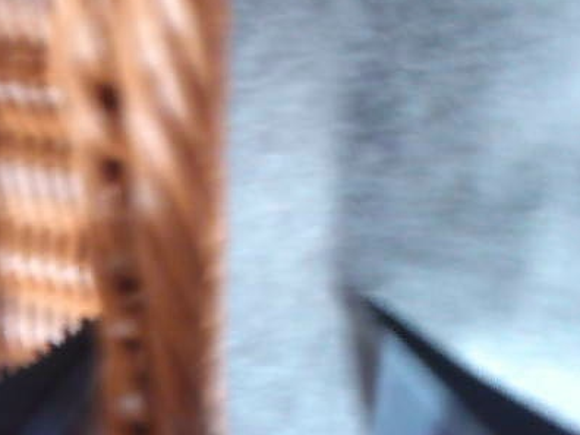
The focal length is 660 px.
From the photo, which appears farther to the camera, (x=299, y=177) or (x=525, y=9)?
(x=299, y=177)

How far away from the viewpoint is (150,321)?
10.3cm

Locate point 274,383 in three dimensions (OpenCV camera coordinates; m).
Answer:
(-0.004, 0.041, 0.168)

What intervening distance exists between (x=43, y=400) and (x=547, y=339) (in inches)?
3.95

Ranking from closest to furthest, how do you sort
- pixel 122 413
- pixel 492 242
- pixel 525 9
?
pixel 122 413 < pixel 525 9 < pixel 492 242

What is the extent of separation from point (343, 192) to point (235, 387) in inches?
2.58

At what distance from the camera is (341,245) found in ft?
0.47

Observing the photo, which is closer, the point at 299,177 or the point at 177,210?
the point at 177,210

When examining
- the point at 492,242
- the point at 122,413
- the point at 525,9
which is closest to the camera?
the point at 122,413

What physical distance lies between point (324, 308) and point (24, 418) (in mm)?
88

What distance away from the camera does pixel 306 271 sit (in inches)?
5.94

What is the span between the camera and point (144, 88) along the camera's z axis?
8.9 cm

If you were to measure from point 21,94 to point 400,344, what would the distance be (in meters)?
0.09

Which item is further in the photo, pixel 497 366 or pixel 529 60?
pixel 497 366

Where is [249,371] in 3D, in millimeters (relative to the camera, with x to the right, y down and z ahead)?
(-10, 39, 170)

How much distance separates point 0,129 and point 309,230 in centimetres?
6.9

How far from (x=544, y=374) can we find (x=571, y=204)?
0.126ft

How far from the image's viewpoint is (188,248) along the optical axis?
10.0cm

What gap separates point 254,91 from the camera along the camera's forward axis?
0.14 metres

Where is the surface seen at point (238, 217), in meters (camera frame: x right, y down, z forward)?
(-0.012, 0.000, 0.151)

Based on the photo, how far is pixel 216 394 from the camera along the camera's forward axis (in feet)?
0.37

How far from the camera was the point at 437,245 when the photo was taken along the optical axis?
137 mm

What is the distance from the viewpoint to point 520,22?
114mm
